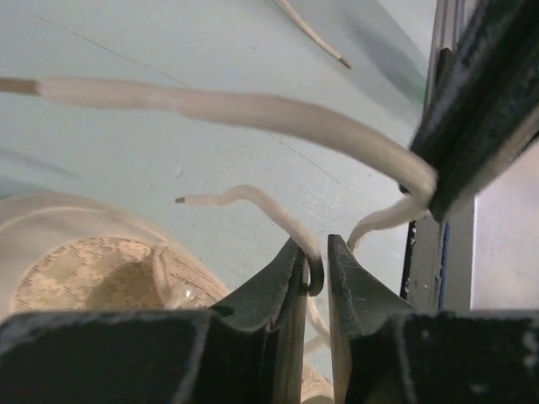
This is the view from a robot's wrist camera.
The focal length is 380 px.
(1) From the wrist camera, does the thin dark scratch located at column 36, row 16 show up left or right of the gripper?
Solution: left
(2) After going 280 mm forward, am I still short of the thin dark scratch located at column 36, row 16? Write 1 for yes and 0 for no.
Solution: 0
